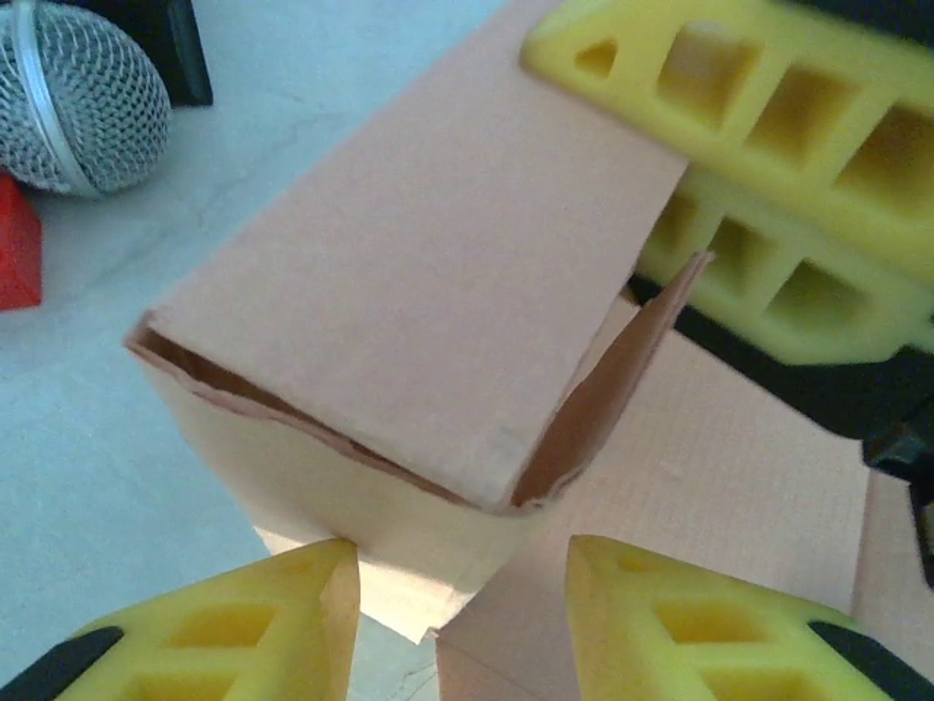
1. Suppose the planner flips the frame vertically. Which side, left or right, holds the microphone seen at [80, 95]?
left
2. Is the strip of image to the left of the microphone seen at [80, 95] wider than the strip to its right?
no
